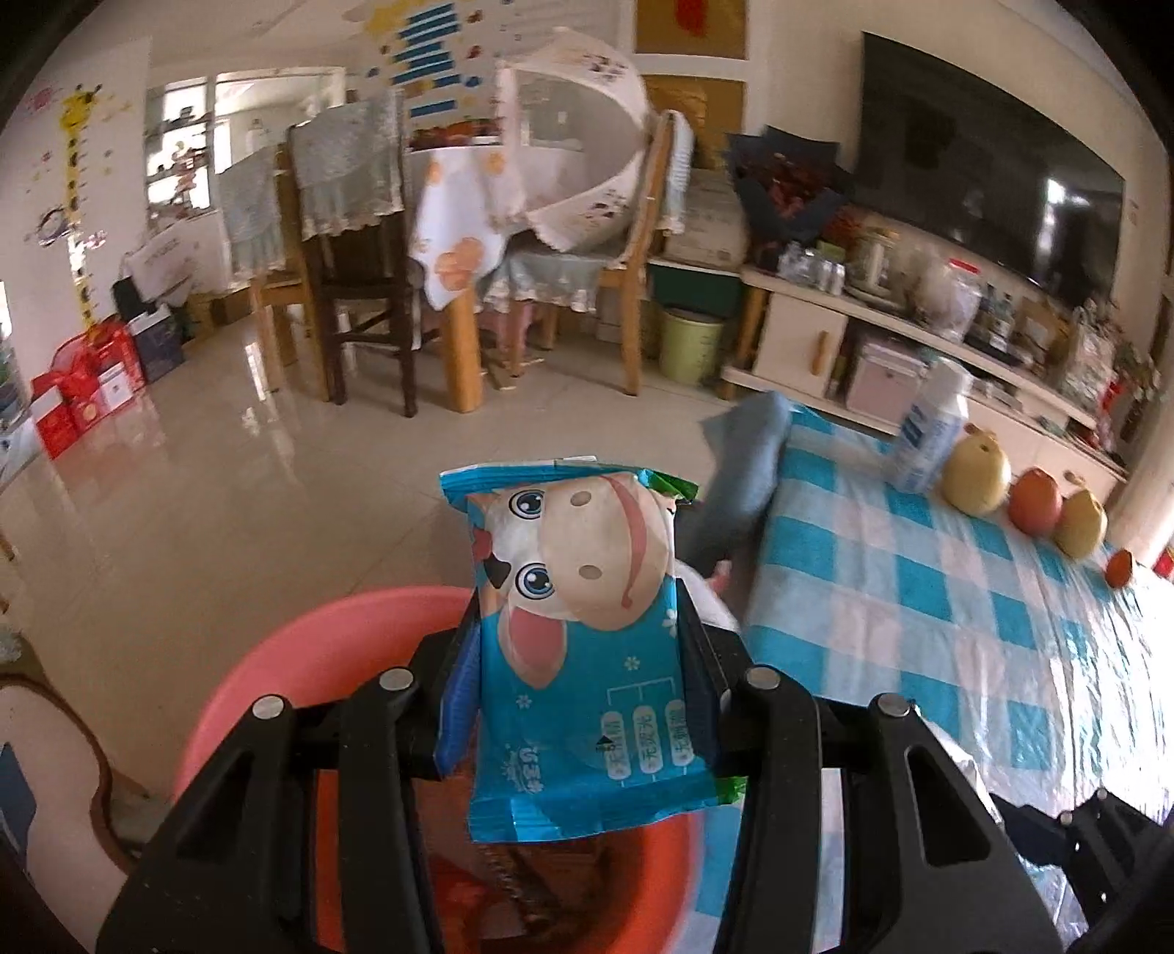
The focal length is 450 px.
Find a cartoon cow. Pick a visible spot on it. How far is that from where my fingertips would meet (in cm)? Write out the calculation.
Where the fingertips would meet: at (579, 596), depth ≈ 13.1 cm
Cartoon cow: at (580, 548), depth ≈ 10.9 cm
Ahead = object depth - fingertip depth = 10.9 - 13.1 = -2.2 cm
Right of the fingertips ≈ 0.0 cm
Down from the fingertips ≈ -1.8 cm
Straight-line distance = sqrt(ahead^2 + right^2 + down^2) = sqrt((-2.2)^2 + 0.0^2 + (-1.8)^2) = 2.8 cm
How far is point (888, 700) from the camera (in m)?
0.062
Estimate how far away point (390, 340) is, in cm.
118.3
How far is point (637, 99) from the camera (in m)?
0.853
